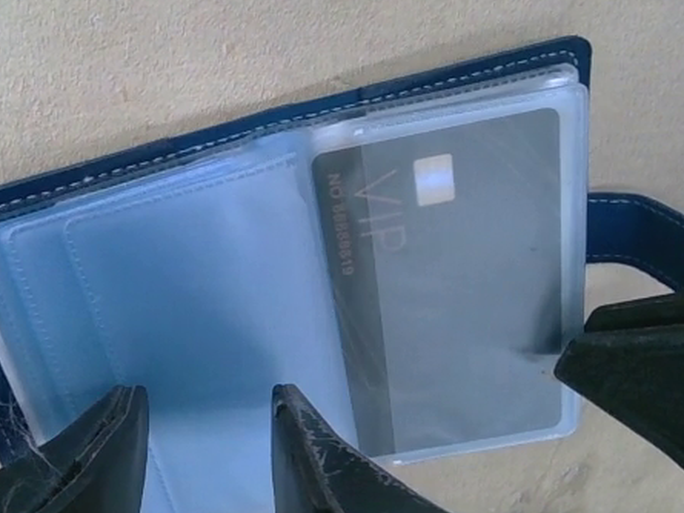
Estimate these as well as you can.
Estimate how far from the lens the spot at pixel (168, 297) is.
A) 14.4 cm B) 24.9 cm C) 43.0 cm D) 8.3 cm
A
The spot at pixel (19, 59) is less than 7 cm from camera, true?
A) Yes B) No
B
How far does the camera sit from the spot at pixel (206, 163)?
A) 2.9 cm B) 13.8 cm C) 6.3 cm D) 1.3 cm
B
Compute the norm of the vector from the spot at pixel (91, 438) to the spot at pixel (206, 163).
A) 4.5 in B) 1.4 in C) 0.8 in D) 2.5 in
D
